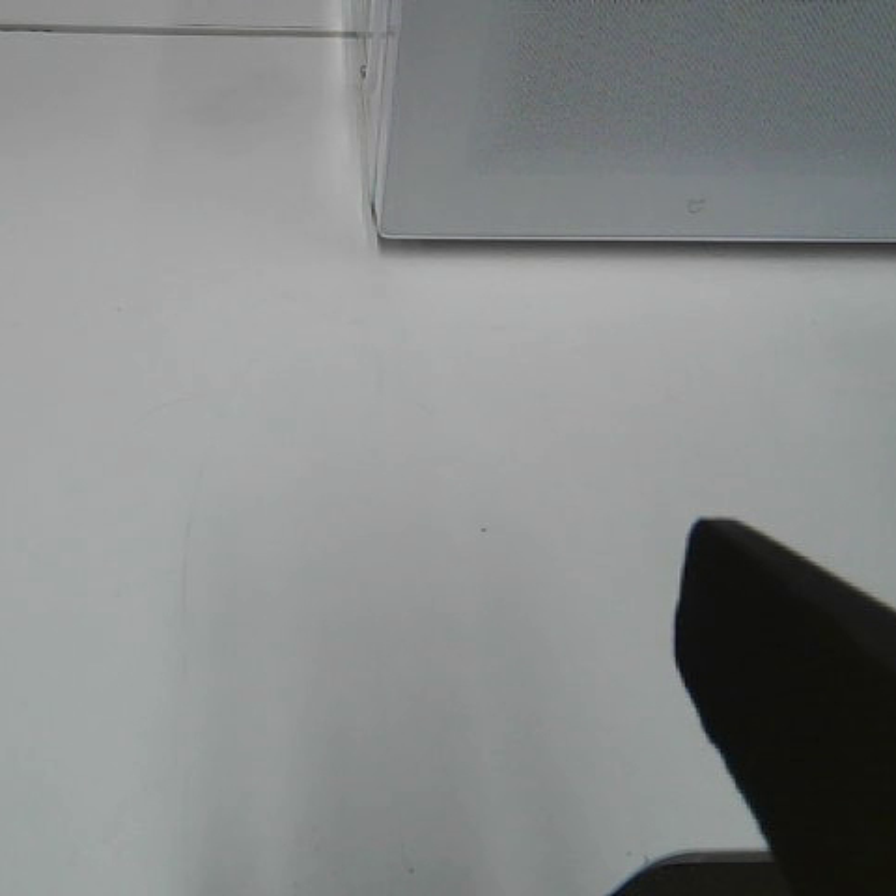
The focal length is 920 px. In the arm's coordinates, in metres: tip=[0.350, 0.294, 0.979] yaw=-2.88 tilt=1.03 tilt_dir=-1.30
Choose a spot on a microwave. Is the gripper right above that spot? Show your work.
Microwave: pixel (626, 112)
Going straight down, the gripper lands: below the image
Gap right in the image ≈ 0.155 m
Gap up in the image ≈ 0.353 m
Image right, in the arm's axes = (cos(yaw), sin(yaw)) = (cos(-2.88), sin(-2.88)) = (-0.966, -0.259)
Image up, in the arm's axes = (-sin(yaw), cos(yaw)) = (0.259, -0.966)
Move = gap right × image right + gap up × image up = 0.155 × (-0.966, -0.259) + 0.353 × (0.259, -0.966) = (-0.058, -0.381) m
Goal = tip + move = (0.350, 0.294) + (-0.058, -0.381) = (0.292, -0.087) m
Length of the move = √((-0.058)² + (-0.381)²) = 0.385 m
Lined up (within 0.02 m)? 0.385 ≥ 0.02, so no
